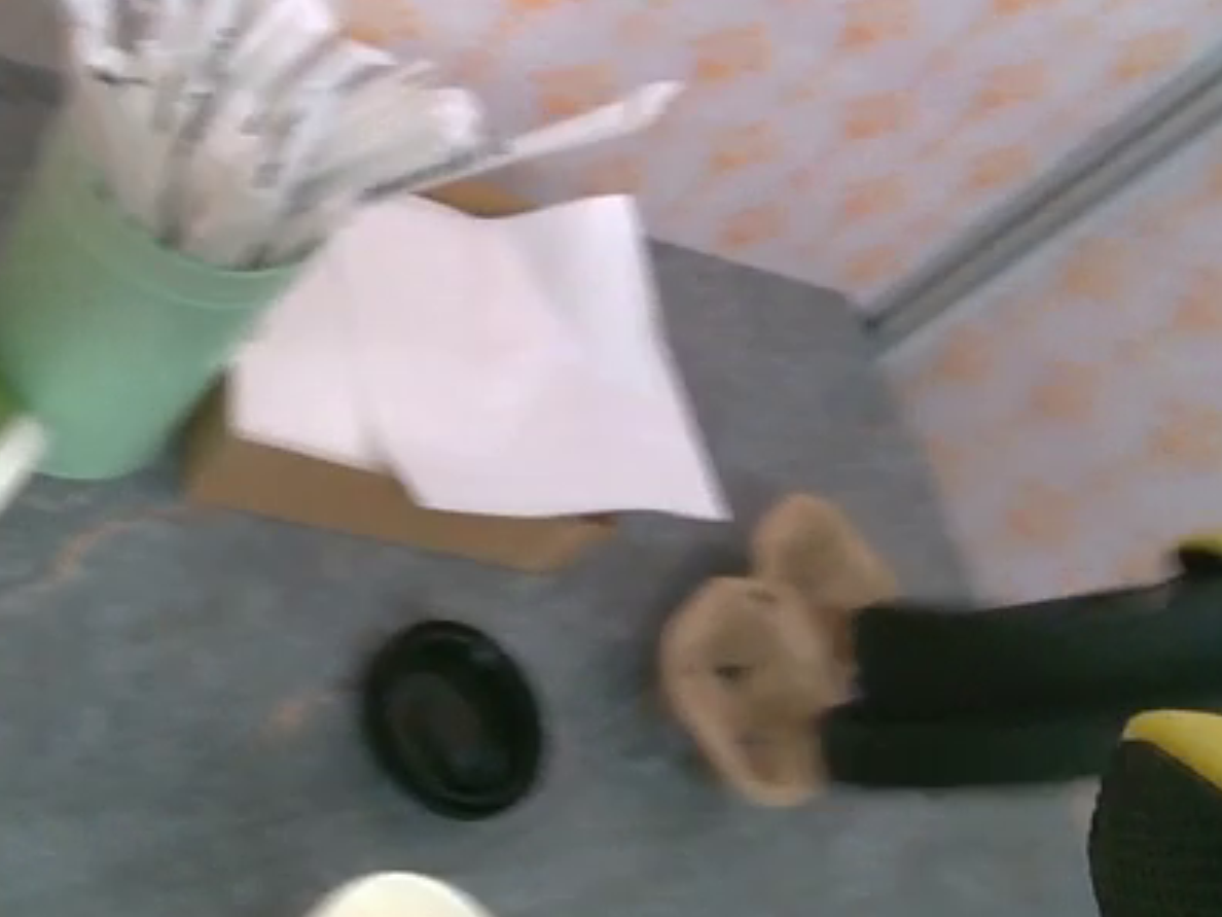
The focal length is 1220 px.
- Measuring sideways from the brown box at (229,473), which edge of the frame, left or right, could a ruler reach only in the longest distance?
= right
- Is there more horizontal room between the brown box at (229,473) and the left edge of the photo than between it and the right edge?
= no
